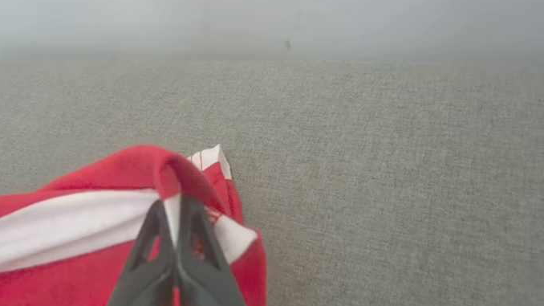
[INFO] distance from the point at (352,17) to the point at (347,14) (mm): 6
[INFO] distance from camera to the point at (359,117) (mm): 245
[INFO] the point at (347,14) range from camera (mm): 373
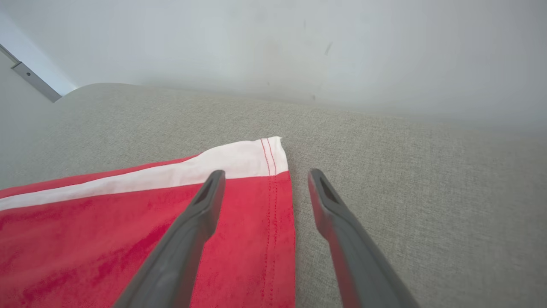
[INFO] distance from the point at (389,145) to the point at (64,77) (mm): 1081
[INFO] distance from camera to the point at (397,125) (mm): 200
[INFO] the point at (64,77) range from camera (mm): 732
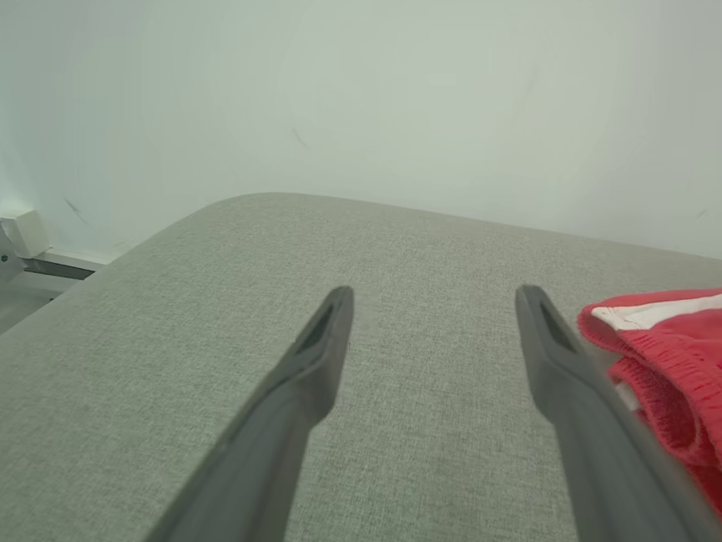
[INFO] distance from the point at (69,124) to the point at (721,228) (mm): 1000
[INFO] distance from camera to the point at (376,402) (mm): 216
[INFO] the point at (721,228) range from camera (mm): 481
